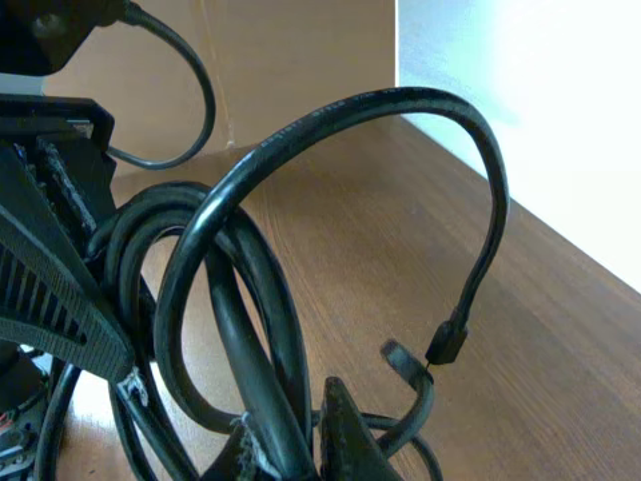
If I drew a straight line from the point at (590, 390) to the point at (40, 400), how long would it be? Use a full sentence. Answer: In the real scene, the point at (590, 390) and the point at (40, 400) are separated by 61.5 cm, point to point.
Give me the depth of the point at (590, 390). Use a full sentence. Answer: The z-distance from the camera to the point at (590, 390) is 47.3 cm.
depth of the point at (40, 400)
Use a full sentence. Answer: In this image, the depth of the point at (40, 400) is roughly 48.7 cm.
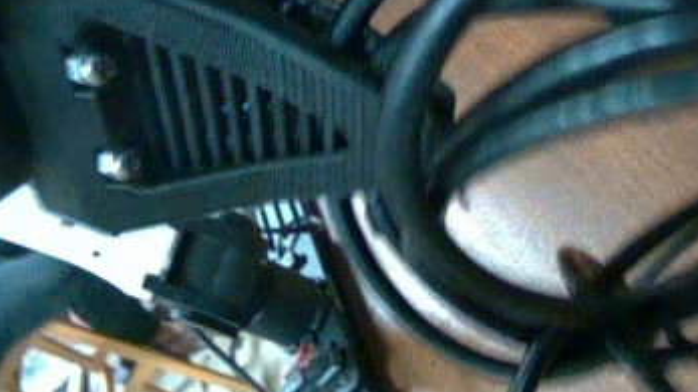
If I drew a straight line from the point at (349, 378) to the point at (97, 63), how long would it be? Use a full sentence. Answer: In the real scene, the point at (349, 378) and the point at (97, 63) are separated by 40.8 cm, point to point.
Give me the depth of the point at (25, 23). Use a full sentence. Answer: The z-distance from the camera to the point at (25, 23) is 11.5 cm.
depth of the point at (97, 63)
Use a full sentence. Answer: In this image, the depth of the point at (97, 63) is roughly 11.7 cm.
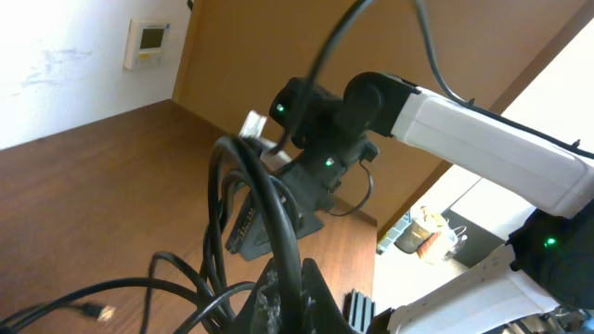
If I drew a straight line from the point at (371, 135) to the point at (336, 246), how long would it be? Use a full sentence. Answer: In the real scene, the point at (371, 135) and the point at (336, 246) are separated by 32.5 cm, point to point.
Give me the depth of the point at (326, 299). Use a full sentence. Answer: The z-distance from the camera to the point at (326, 299) is 6.8 cm.
depth of the point at (77, 312)
Use a full sentence. Answer: In this image, the depth of the point at (77, 312) is roughly 41.6 cm.
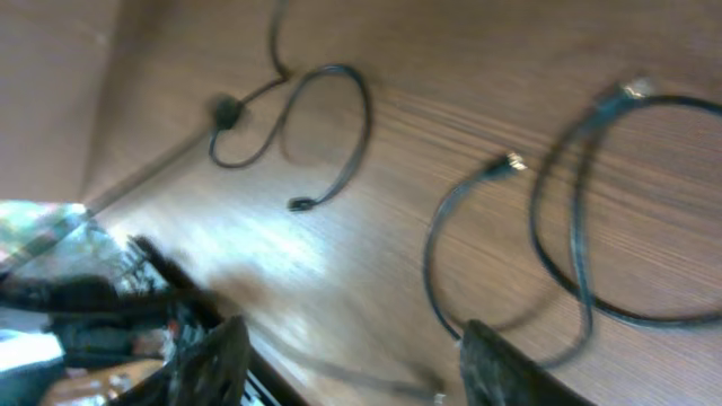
If I drew a straight line from the point at (616, 334) to the point at (201, 308), how long would it be? Use a full sentence. Answer: In the real scene, the point at (616, 334) and the point at (201, 308) are separated by 49.9 cm, point to point.
Give me the depth of the point at (681, 183). Use a full sentence. Answer: The z-distance from the camera to the point at (681, 183) is 23.0 cm.
depth of the point at (201, 137)
Use a full sentence. Answer: In this image, the depth of the point at (201, 137) is roughly 57.8 cm.
